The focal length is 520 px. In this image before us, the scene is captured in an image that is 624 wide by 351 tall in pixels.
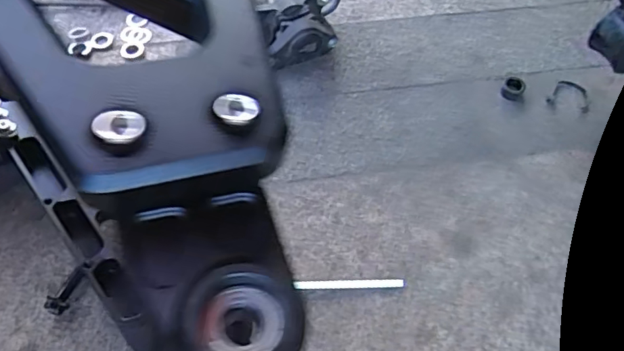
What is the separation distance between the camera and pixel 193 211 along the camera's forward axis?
195 millimetres

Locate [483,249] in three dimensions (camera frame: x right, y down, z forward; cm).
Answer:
(15.2, 6.5, 45.7)

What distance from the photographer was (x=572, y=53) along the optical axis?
0.58 m

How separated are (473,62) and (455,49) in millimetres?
26

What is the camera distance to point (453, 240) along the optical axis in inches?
18.16

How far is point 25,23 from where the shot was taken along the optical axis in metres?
0.19

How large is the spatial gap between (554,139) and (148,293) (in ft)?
1.51

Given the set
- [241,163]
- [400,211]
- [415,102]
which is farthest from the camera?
[415,102]

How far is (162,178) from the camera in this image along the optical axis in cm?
17.1

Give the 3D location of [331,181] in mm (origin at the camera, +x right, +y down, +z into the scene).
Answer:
(18, 6, 493)

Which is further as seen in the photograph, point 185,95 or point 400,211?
point 400,211

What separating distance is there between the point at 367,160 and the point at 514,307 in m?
0.18

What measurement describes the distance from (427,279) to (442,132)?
0.520 ft

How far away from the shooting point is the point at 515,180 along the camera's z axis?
494 millimetres

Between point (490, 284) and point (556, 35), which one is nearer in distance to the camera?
point (490, 284)

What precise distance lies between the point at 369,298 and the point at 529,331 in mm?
131

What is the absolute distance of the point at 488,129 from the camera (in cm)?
52.3

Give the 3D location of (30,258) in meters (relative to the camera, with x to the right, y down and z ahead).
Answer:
(-0.245, 0.072, 0.450)

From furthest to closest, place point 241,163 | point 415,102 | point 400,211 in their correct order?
point 415,102 > point 400,211 > point 241,163

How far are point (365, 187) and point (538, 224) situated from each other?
160 millimetres

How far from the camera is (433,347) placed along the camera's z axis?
41.3cm

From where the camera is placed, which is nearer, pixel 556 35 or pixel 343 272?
pixel 343 272

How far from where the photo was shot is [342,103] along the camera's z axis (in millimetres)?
540
